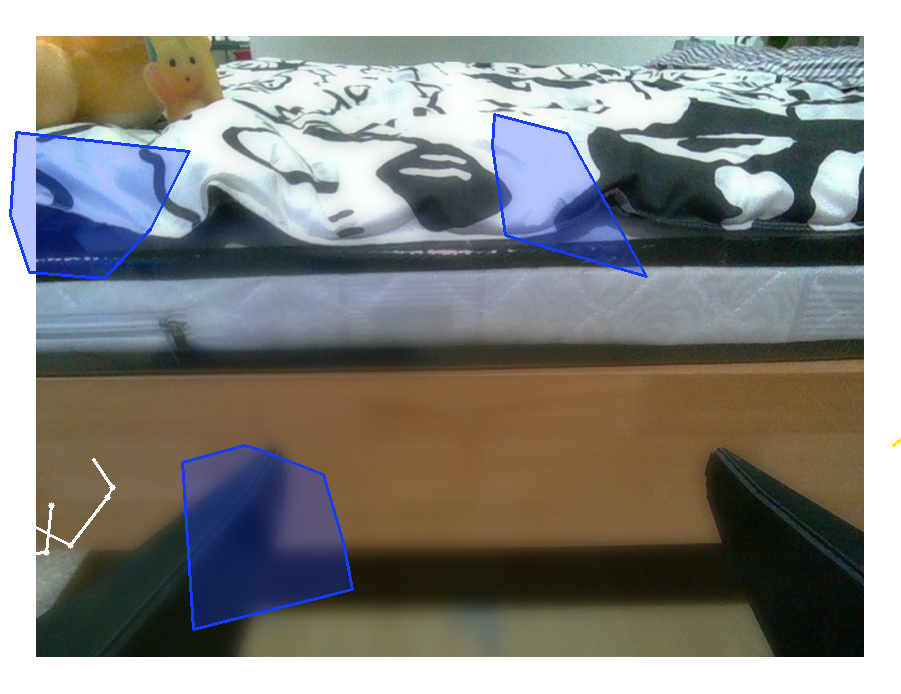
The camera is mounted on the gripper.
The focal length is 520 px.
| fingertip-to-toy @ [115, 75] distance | 40 centimetres |
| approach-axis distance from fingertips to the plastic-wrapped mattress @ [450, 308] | 21 centimetres |
